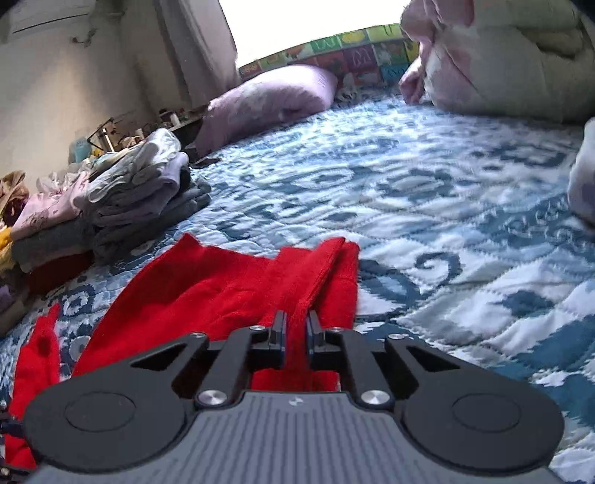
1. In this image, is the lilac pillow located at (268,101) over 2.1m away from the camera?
no
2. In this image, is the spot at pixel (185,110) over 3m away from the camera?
no
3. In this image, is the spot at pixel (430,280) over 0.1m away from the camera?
yes
